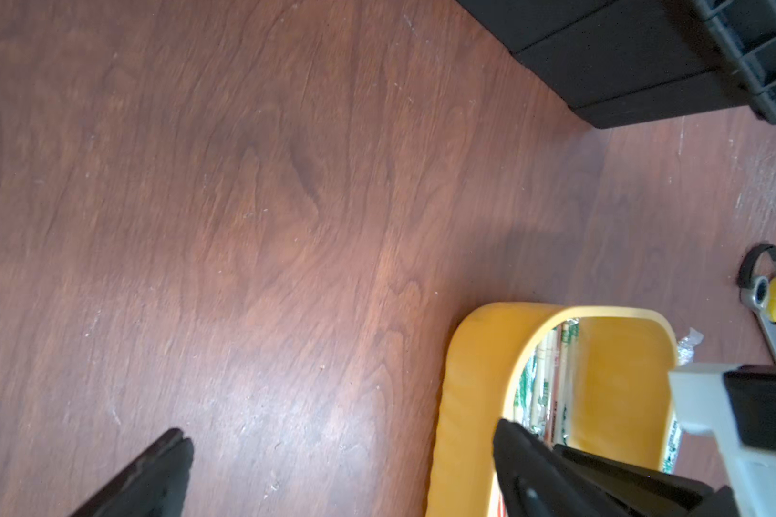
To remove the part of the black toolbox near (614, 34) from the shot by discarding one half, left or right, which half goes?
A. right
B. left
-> A
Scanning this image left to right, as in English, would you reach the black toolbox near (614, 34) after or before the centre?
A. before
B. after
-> B
